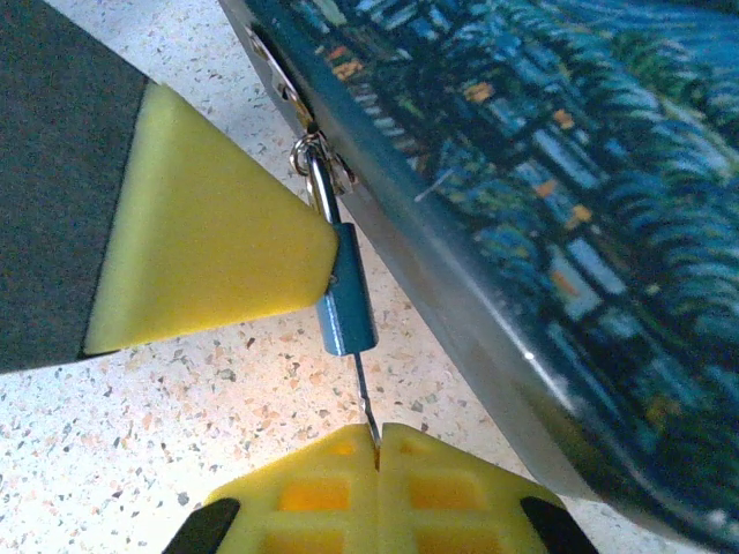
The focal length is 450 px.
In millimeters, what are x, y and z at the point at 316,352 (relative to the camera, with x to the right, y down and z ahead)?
(-16, 21, 135)

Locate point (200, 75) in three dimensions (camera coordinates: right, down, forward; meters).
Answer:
(-0.074, -0.089, 0.194)

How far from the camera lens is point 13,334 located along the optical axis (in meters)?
0.052

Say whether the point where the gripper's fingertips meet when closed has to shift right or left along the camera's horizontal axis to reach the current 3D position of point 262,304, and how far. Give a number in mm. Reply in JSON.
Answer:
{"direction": "left", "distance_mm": 19}

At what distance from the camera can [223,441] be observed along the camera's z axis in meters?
0.133

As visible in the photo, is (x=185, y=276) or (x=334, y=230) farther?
(x=334, y=230)

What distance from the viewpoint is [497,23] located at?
64 millimetres

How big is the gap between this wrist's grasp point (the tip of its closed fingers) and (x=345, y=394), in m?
0.037

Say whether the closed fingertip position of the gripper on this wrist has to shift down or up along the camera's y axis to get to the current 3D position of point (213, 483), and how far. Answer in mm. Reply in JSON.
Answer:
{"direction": "down", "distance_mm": 23}

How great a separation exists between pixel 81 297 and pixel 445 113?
0.170 feet

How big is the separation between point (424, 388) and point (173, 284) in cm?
8.1

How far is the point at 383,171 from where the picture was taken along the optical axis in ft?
0.200

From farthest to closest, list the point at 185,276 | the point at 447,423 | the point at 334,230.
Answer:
the point at 447,423 → the point at 334,230 → the point at 185,276

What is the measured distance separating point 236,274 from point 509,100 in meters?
0.046

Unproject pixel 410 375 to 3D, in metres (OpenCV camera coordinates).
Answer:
(0.011, 0.026, 0.126)

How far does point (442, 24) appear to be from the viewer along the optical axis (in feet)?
0.218

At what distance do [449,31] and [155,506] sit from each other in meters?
0.143

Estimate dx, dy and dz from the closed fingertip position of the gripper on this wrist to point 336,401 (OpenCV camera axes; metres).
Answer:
(-0.011, -0.001, 0.035)

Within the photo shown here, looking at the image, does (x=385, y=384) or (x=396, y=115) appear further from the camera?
(x=385, y=384)

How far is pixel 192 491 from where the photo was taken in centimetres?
13.0

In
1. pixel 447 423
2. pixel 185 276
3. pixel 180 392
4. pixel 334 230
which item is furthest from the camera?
pixel 180 392

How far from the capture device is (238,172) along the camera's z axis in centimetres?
6.4

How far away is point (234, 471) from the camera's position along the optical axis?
0.423ft

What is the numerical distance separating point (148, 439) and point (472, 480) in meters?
0.111

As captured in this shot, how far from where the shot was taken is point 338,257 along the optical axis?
0.084 meters

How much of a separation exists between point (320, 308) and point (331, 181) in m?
0.024

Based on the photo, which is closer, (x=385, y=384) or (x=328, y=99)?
(x=328, y=99)
